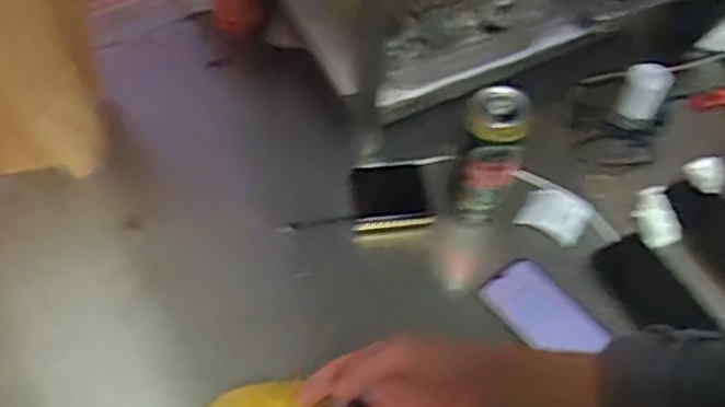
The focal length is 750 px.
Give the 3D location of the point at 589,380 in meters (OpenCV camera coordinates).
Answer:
(0.157, 0.122, 0.519)

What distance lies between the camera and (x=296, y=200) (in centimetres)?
110.1

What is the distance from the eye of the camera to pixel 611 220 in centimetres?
87.5

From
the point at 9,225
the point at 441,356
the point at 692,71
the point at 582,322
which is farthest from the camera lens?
the point at 692,71

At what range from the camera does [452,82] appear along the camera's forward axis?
898 mm

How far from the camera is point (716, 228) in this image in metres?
0.898

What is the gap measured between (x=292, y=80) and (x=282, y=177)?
0.475 feet

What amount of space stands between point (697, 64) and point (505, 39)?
1.051 feet

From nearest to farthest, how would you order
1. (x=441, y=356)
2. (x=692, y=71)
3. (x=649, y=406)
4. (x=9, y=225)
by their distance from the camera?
(x=649, y=406) → (x=441, y=356) → (x=9, y=225) → (x=692, y=71)

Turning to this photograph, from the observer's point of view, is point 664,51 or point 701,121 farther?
point 664,51

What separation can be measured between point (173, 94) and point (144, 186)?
0.138 metres

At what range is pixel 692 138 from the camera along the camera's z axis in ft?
3.114

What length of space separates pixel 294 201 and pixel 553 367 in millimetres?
630

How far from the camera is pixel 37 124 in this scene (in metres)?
0.848

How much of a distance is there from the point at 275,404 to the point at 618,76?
2.163ft

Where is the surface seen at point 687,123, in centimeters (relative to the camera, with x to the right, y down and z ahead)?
(42.1, -10.4, 97.7)

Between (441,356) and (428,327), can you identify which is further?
(428,327)

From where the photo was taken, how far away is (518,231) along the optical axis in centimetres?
85.4

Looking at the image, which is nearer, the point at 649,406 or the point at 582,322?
the point at 649,406

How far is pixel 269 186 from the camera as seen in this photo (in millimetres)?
1101

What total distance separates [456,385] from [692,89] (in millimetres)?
643

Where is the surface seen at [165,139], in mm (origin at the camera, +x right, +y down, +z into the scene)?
(-282, -92, 1081)

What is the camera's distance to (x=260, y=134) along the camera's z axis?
42.60 inches
